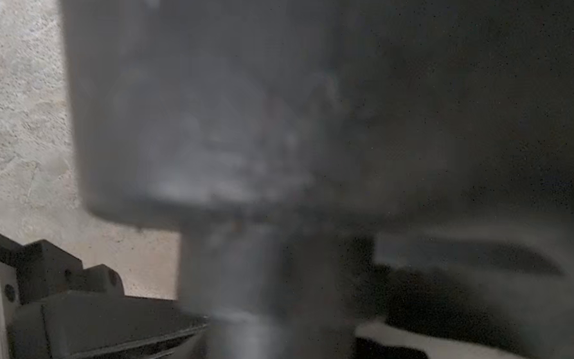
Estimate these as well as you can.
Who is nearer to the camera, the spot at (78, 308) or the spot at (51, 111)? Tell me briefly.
I'd say the spot at (78, 308).
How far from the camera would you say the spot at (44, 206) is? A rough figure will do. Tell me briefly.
Maybe 293 mm.
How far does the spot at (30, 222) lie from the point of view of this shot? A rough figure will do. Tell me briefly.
294 mm or so.
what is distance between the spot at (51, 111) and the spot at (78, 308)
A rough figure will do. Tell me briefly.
195 mm or so.
